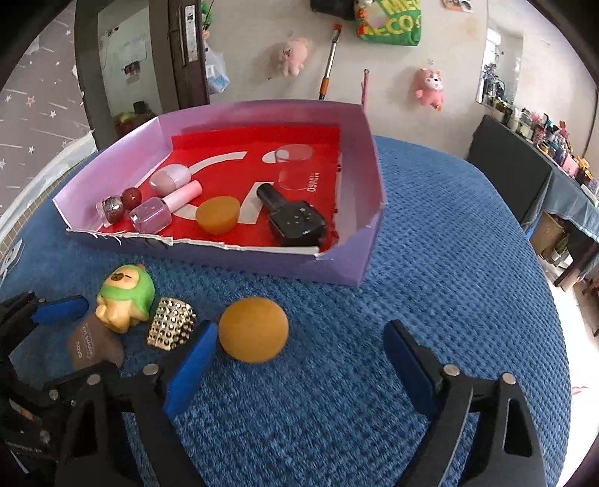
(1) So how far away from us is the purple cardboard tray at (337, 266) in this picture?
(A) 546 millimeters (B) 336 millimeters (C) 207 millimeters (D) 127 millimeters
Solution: D
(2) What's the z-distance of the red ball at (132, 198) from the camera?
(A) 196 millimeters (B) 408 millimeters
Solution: A
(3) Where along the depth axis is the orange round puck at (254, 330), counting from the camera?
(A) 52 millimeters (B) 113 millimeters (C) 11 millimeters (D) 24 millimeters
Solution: B
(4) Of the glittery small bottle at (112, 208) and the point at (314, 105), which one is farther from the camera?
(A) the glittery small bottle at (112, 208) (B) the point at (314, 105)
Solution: B
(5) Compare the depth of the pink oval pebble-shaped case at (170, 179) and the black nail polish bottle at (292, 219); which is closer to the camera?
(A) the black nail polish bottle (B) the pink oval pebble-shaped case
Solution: A
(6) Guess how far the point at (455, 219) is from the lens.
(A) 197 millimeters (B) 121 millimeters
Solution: A
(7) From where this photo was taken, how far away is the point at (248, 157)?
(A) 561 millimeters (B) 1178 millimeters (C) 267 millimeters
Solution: C
